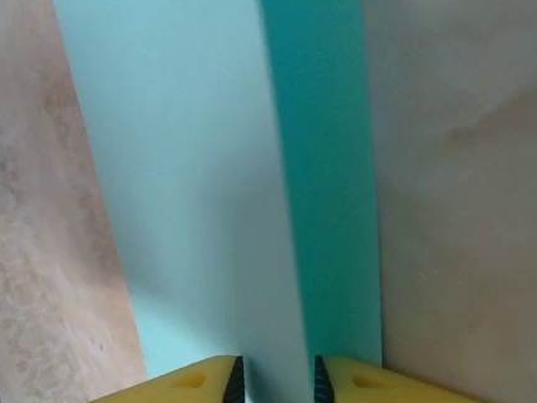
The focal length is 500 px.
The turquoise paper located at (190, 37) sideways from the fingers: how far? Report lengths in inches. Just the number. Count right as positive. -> -0.7
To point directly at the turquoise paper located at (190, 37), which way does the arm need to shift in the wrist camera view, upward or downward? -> up
